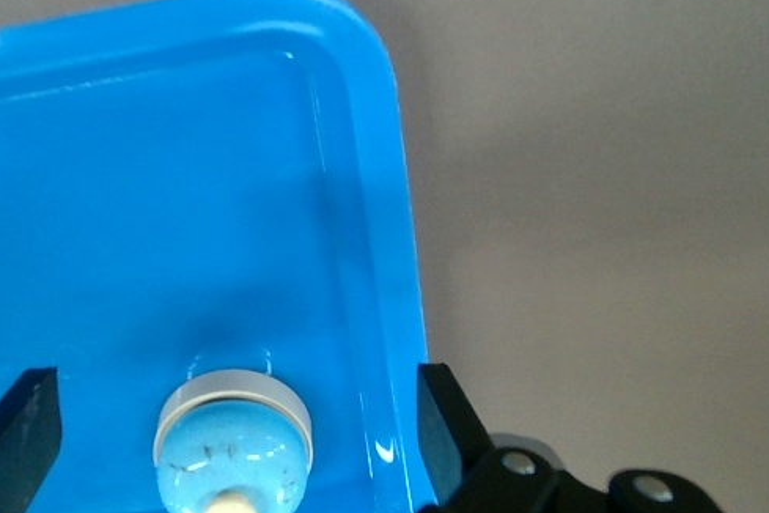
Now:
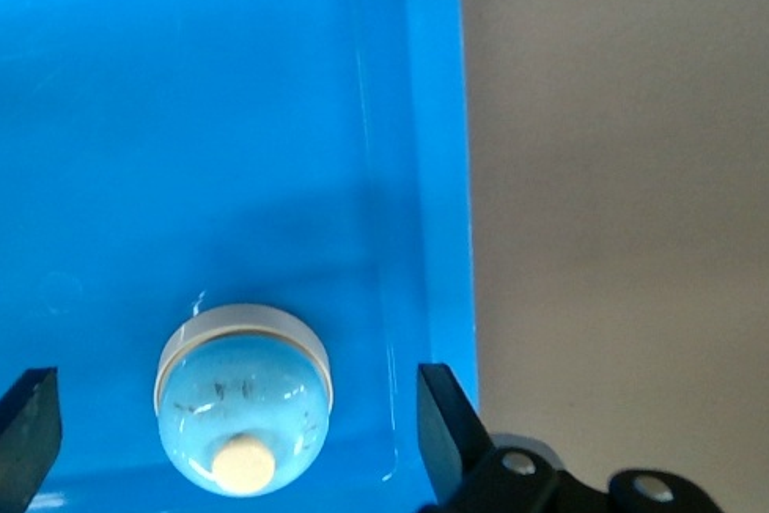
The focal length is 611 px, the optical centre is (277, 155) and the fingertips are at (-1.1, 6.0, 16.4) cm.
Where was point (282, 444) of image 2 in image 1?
[263, 499]
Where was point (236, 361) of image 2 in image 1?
[223, 425]
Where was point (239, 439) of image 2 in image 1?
[226, 495]
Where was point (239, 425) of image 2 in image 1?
[226, 482]
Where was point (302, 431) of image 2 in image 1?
[282, 487]
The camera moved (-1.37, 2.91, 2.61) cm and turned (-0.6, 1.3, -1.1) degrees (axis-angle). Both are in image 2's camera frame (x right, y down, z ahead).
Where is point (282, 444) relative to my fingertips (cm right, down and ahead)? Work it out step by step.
Match in image 1: (263, 499)
Lens distortion: small
With the camera's turn undone = (263, 499) rotated by (0.6, -1.3, 1.1) degrees = (243, 490)
Parallax in y = 490 - 444 = 46 px
Pixels from centre = 490 - 155 = 335 px
Depth = (focal length × move down - pixels from centre × move ahead) / parallax = (611 × 2.91 - 335 × 2.61) / 46 = (1778.01 - 874.35) / 46 = 903.66 / 46 = 19.6 cm
Right of the camera = (x - centre x) × depth / focal length = (282 - 277) × 19.6 / 611 = 0.2 cm
Down from the camera = (y - centre y) × depth / focal length = (444 - 155) × 19.6 / 611 = 9.3 cm
From the fingertips = (right, down, depth) - fingertips = (0.2, 9.3, 19.6) - (-1.1, 6.0, 16.4) = (1.3, 3.3, 3.2) cm
Between the fingers? no
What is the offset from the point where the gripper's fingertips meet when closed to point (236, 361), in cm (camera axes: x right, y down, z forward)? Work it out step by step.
Match in image 1: (223, 425)
Lens distortion: small
With the camera's turn undone = (223, 425) rotated by (0.6, -1.3, 1.1) degrees = (204, 417)
Parallax in y = 417 - 361 = 56 px
Pixels from centre = 417 - 155 = 262 px
Depth = (focal length × move down - pixels from centre × move ahead) / parallax = (611 × 2.91 - 262 × 2.61) / 56 = (1778.01 - 683.82) / 56 = 1094.19 / 56 = 19.5 cm
Right of the camera = (x - centre x) × depth / focal length = (236 - 277) × 19.5 / 611 = -1.3 cm
Down from the camera = (y - centre y) × depth / focal length = (361 - 155) × 19.5 / 611 = 6.6 cm
From the fingertips = (right, down, depth) - fingertips = (-1.3, 6.6, 19.5) - (-1.1, 6.0, 16.4) = (-0.2, 0.6, 3.1) cm
Between the fingers? no
